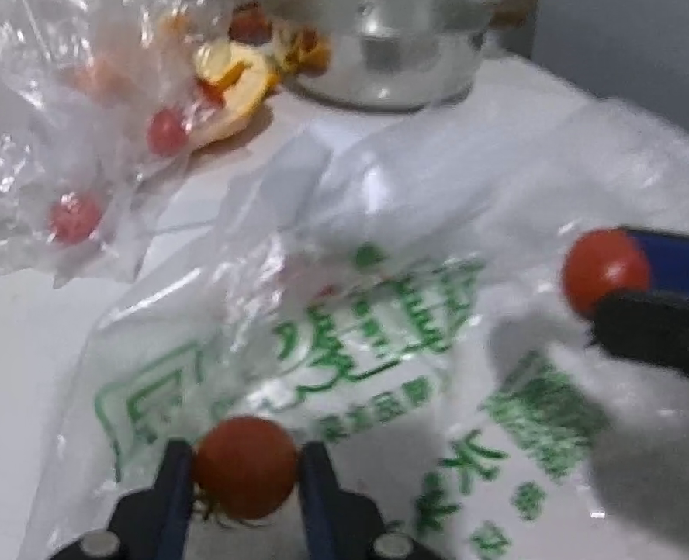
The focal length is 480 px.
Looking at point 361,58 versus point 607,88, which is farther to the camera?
point 607,88

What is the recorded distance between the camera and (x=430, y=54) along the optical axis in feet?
0.93

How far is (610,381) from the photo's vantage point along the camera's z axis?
17.7 cm

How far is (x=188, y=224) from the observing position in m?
0.23

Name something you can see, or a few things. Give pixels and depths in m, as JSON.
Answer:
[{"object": "small red tomato", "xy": [246, 478], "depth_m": 0.105}]

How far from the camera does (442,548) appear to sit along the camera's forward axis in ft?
0.44

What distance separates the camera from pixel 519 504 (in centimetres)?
14.4

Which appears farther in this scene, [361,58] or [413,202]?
[361,58]

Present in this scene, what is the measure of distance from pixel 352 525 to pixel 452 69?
11.72 inches

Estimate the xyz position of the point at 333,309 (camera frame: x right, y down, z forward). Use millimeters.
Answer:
(-5, 12, 192)

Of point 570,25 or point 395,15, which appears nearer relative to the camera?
point 395,15

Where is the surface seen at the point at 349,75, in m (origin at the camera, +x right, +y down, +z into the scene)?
(0.008, -0.134, 0.292)

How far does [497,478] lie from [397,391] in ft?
0.16

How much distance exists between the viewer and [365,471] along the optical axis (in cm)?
15.1

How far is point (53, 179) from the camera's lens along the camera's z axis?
0.19 metres

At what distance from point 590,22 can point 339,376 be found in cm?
53.3

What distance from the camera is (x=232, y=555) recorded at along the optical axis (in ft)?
0.42

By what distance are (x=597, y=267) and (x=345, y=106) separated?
0.24 meters
